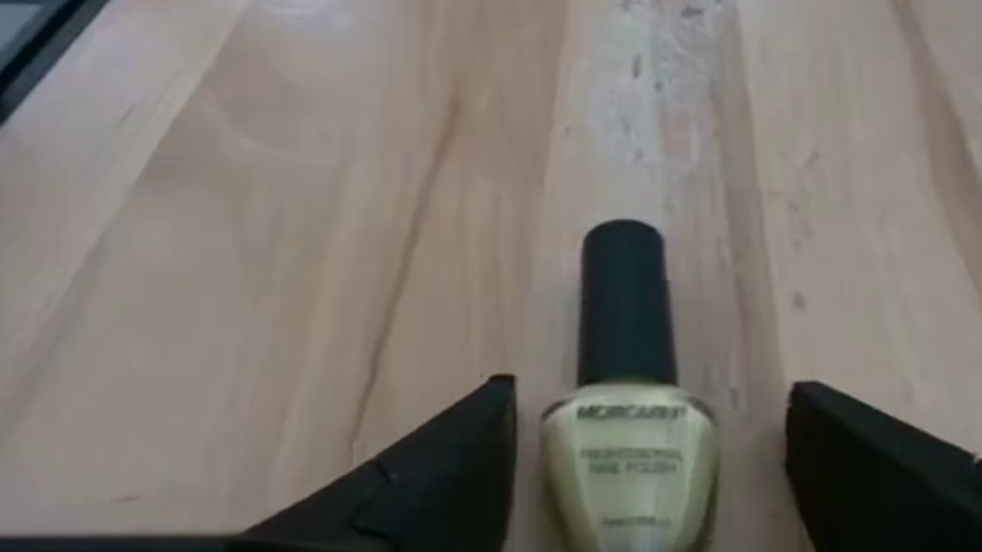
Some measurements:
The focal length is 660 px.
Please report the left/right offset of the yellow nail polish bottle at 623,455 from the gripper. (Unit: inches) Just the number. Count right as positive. -0.2
